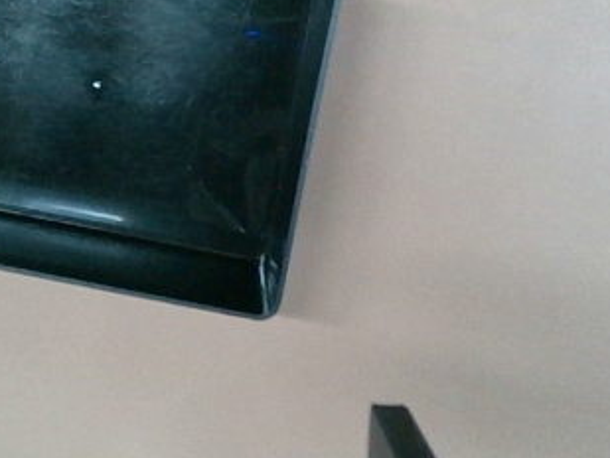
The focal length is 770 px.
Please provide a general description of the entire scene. A glossy black tray-like object with a raised rim extends into view from the upper left, resting on a plain, pale pinkish-beige surface. Light reflects off its surface, and a small dark piece, possibly part of the gripper, protrudes from the bottom edge of the photo. The rest of the surface is empty.
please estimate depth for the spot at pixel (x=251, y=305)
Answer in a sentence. The picture puts the spot at pixel (x=251, y=305) at a depth of 52.2 cm.
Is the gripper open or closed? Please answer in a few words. It cannot be determined.
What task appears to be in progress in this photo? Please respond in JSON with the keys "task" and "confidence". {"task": "unclear; no object is visibly being manipulated", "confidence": "low"}
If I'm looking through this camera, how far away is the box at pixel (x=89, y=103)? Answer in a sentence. Seen from the camera, the box at pixel (x=89, y=103) lies at a depth of 56.2 cm.
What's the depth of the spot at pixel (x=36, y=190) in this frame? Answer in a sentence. The range from the camera to the spot at pixel (x=36, y=190) is 57.7 cm.
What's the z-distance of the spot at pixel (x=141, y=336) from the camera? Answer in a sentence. The z-distance from the camera to the spot at pixel (x=141, y=336) is 61.2 cm.
